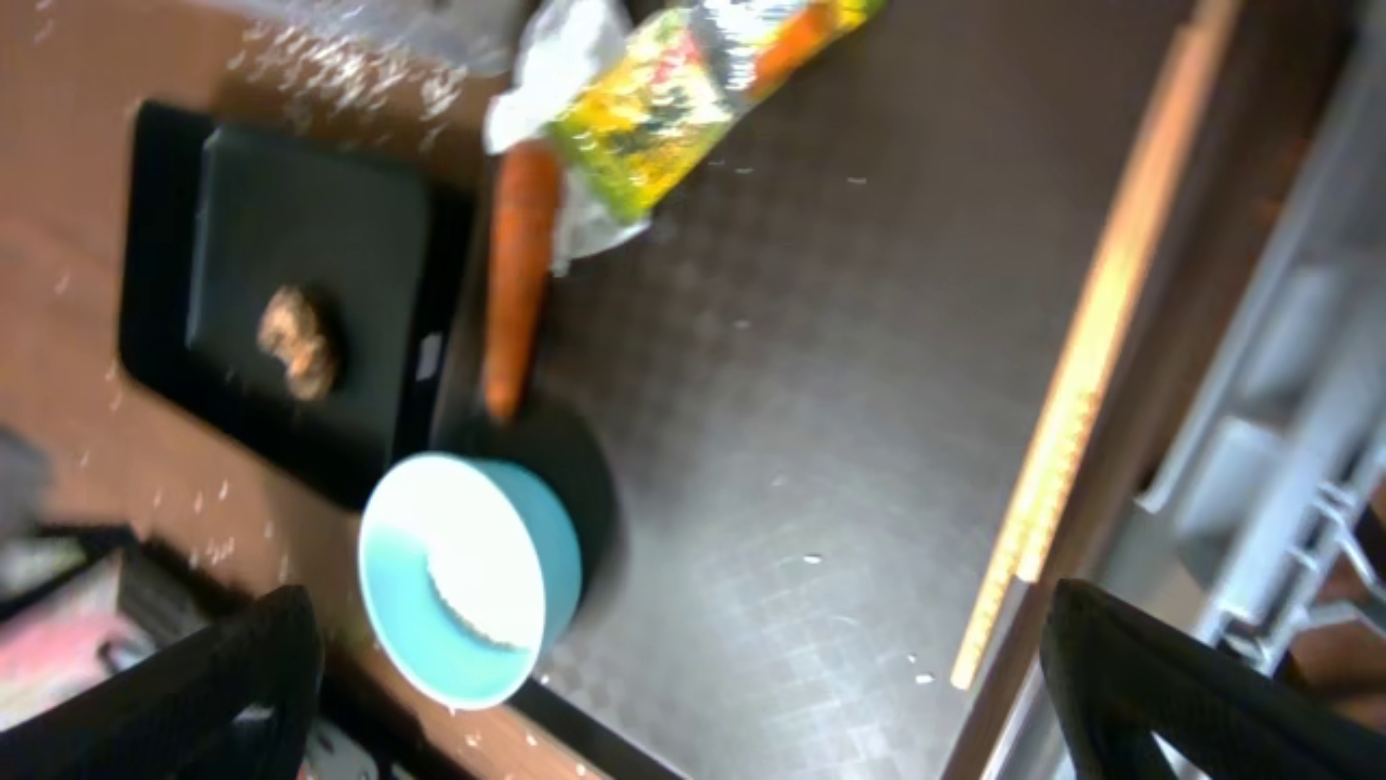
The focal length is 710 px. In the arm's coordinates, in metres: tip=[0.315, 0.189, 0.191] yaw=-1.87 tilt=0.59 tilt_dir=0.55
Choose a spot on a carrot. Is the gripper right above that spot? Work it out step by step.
Carrot: pixel (531, 183)
Going straight down, the gripper lands at: (920, 454)
Gap right in the picture ≈ -0.166 m
Gap up in the picture ≈ 0.114 m
Picture right, in the arm's axes = (cos(yaw), sin(yaw)) = (cos(-1.87), sin(-1.87)) = (-0.295, -0.956)
Picture up, in the arm's axes = (-sin(yaw), cos(yaw)) = (0.956, -0.295)
Move = gap right × picture right + gap up × picture up = -0.166 × (-0.295, -0.956) + 0.114 × (0.956, -0.295) = (0.158, 0.125) m
Goal = tip + move = (0.315, 0.189) + (0.158, 0.125) = (0.473, 0.314) m
Length of the move = √(0.158² + 0.125²) = 0.201 m
Lined up (within 0.02 m)? 0.201 ≥ 0.02, so no
